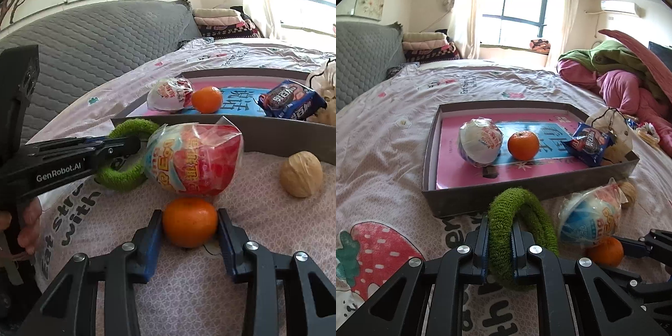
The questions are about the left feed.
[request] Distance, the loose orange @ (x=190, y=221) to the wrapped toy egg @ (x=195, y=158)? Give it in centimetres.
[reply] 3.8
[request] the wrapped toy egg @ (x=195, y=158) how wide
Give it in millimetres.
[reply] 69
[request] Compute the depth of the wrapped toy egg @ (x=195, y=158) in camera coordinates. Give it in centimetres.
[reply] 10.0
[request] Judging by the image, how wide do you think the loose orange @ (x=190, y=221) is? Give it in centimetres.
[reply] 3.5
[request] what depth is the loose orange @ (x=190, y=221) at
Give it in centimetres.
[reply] 9.8
